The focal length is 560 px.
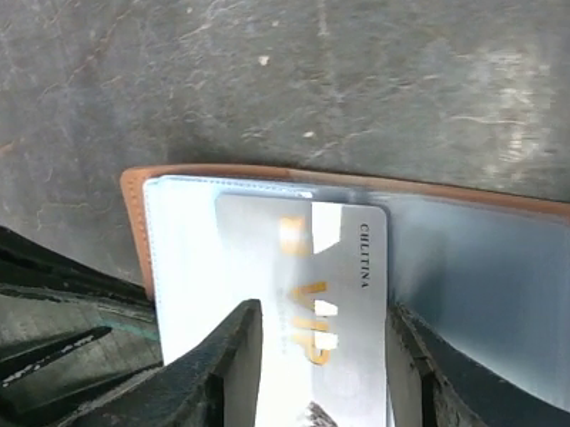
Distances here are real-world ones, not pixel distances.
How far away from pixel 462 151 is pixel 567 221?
0.097ft

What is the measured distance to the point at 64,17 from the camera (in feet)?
0.75

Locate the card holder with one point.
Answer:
(519, 269)

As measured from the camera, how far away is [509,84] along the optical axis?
122 mm

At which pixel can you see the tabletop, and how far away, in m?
(305, 49), 0.157 m

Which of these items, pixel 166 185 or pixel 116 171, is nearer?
pixel 166 185

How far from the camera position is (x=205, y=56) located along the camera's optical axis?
182 mm

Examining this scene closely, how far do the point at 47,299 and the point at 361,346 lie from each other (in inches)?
3.93

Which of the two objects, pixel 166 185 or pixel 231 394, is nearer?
pixel 231 394

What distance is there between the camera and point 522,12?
0.386 ft

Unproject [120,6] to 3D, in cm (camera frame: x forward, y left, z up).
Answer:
(20.4, 5.7, 7.2)

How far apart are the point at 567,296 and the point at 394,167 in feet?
0.18

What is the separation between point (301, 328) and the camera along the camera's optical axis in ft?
0.54

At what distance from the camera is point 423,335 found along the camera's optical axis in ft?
0.37

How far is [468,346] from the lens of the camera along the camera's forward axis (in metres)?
0.14

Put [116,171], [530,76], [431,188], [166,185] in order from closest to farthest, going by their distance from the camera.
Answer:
1. [530,76]
2. [431,188]
3. [166,185]
4. [116,171]

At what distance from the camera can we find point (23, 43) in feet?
0.83

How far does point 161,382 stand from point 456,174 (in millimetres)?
84

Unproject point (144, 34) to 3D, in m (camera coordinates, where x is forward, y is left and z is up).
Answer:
(0.199, 0.048, 0.061)
